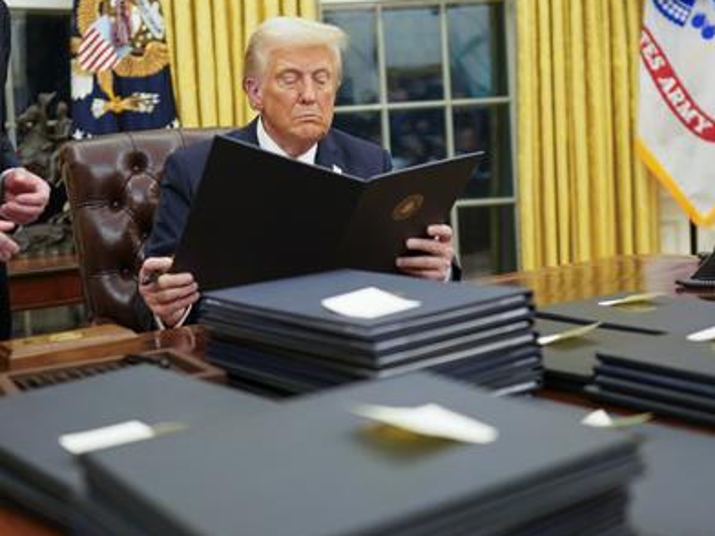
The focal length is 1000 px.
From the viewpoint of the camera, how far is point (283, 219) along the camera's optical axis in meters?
1.59

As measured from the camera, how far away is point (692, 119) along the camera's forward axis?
183 inches

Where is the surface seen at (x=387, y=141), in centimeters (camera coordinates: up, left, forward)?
(64, -15, 499)

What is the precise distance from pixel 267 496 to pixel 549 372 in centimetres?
64

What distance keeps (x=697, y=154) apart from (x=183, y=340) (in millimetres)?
3663

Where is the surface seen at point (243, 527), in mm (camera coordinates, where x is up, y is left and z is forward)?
(-145, 64, 571)

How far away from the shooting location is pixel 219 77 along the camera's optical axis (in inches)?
172

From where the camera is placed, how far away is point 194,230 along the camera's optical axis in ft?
5.17

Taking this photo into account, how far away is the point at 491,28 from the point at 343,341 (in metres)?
4.21

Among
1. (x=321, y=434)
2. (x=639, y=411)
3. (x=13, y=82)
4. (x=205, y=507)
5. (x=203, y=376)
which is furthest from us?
(x=13, y=82)

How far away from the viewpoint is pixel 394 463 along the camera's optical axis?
659 mm

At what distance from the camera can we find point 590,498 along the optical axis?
68 centimetres

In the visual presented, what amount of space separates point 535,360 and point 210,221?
2.06ft

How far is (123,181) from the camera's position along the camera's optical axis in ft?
8.35

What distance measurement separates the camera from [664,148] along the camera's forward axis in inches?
185

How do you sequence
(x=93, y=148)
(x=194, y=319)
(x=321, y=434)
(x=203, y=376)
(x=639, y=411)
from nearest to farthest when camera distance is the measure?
(x=321, y=434)
(x=639, y=411)
(x=203, y=376)
(x=194, y=319)
(x=93, y=148)

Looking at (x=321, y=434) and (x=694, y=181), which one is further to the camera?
(x=694, y=181)

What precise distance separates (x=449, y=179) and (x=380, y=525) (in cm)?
120

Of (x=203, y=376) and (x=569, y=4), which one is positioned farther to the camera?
(x=569, y=4)

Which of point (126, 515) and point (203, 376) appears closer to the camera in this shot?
point (126, 515)

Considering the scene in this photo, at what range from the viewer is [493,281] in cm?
212

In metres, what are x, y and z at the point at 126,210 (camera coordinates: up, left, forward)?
(0.15, 0.59, 2.55)

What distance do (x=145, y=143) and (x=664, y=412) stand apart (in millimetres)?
1837
